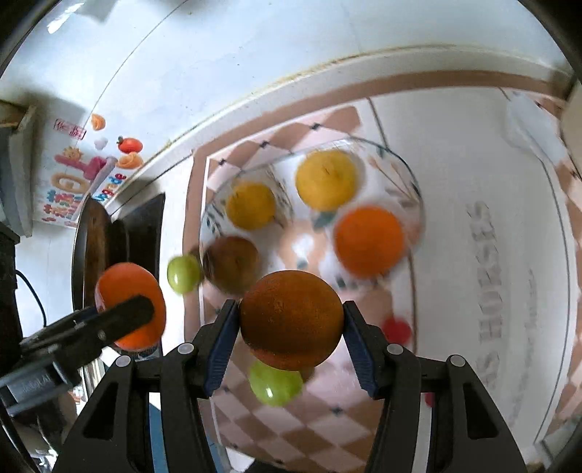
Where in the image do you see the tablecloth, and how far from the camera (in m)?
(291, 429), 0.225 m

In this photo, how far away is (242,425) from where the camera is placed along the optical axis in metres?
0.258

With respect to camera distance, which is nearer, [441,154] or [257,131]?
[441,154]

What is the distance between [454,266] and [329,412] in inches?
8.37

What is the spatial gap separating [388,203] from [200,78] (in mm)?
306

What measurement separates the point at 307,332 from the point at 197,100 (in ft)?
1.201

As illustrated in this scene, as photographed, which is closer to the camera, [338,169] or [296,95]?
[338,169]

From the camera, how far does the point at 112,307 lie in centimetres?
9.6

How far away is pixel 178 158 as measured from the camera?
0.410 meters

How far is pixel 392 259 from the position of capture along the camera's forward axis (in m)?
0.170

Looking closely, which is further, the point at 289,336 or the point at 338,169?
the point at 338,169

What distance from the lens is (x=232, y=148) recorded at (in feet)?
1.134

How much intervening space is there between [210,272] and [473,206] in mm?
292

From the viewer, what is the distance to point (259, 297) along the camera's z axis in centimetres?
10.6

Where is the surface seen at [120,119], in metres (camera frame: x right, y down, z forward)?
(-0.301, -0.228, 0.266)

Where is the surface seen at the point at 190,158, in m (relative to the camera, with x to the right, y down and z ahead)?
(-0.202, -0.180, 0.402)

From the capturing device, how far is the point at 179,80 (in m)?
0.231

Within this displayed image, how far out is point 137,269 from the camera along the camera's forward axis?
0.128 metres
